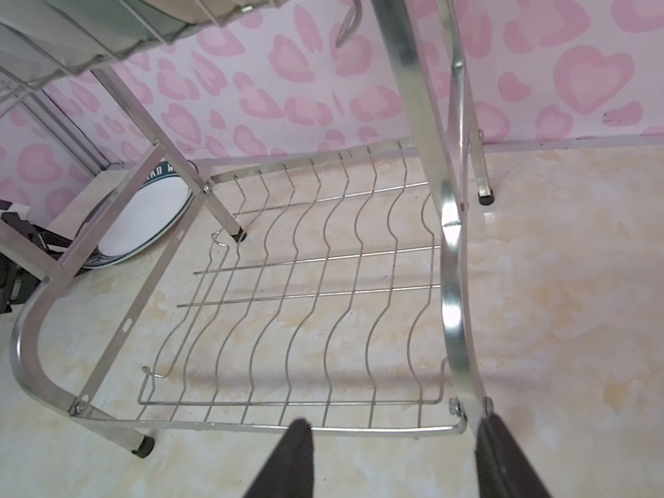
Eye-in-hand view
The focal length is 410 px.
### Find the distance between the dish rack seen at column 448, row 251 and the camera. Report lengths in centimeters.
20.3 centimeters

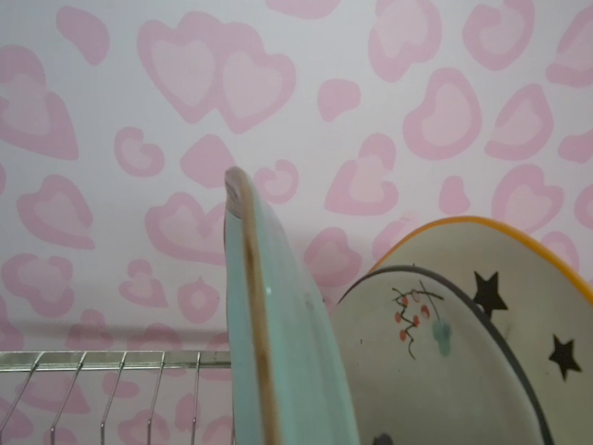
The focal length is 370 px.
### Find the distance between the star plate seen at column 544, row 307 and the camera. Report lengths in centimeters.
11.6 centimeters

